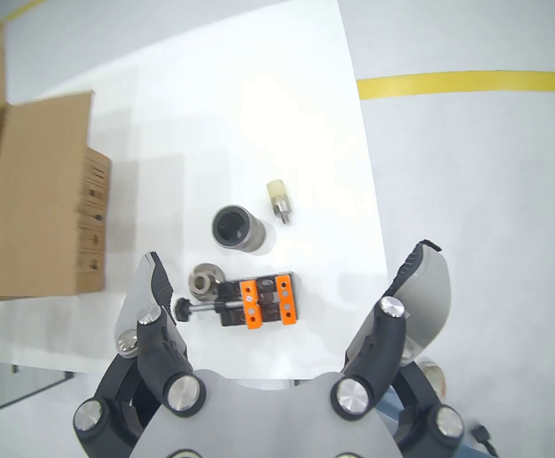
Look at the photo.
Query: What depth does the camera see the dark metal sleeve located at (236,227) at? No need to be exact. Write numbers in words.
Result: twenty-eight centimetres
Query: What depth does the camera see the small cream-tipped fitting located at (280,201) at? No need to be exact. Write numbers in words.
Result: thirty-one centimetres
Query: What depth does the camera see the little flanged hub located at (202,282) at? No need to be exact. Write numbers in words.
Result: thirty-two centimetres
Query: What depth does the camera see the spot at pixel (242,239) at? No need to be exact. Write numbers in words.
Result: twenty-six centimetres
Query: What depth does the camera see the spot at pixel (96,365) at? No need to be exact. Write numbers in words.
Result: thirty-four centimetres
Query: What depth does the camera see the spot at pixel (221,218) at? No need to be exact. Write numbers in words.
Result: twenty-seven centimetres
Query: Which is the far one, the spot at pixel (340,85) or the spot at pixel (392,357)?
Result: the spot at pixel (340,85)
